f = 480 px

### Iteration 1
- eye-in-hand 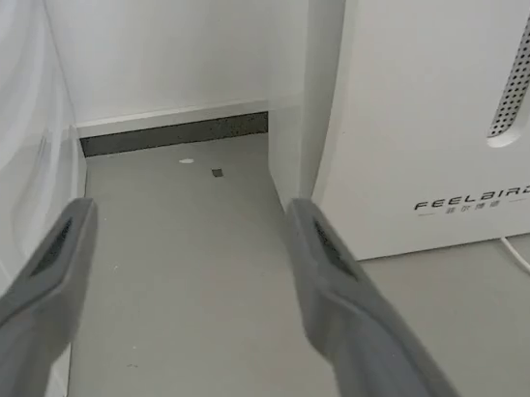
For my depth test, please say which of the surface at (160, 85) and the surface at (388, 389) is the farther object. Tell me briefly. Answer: The surface at (160, 85), I'd say.
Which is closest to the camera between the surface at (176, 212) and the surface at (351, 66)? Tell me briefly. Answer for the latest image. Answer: The surface at (351, 66), I think.
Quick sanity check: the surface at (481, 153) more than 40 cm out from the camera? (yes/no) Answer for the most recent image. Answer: yes

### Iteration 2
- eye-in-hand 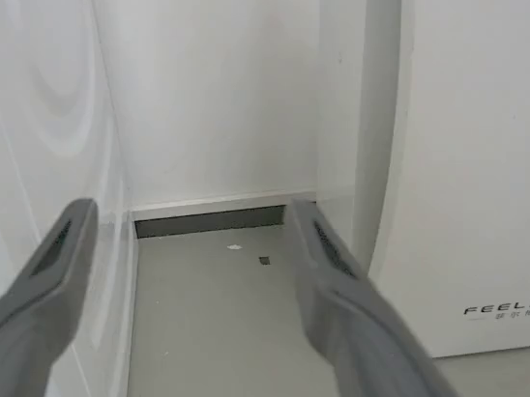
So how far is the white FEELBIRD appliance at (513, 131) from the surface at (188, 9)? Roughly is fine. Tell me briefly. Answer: About 46 cm apart.
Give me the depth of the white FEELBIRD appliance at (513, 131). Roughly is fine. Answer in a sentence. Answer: The depth is 46 cm.
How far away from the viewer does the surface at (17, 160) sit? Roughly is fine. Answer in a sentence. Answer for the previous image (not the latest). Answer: The depth is 41 cm.
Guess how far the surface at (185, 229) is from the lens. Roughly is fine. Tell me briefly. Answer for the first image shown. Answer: Maybe 69 cm.
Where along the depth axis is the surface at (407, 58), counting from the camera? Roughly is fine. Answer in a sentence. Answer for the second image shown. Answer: Its depth is about 42 cm.
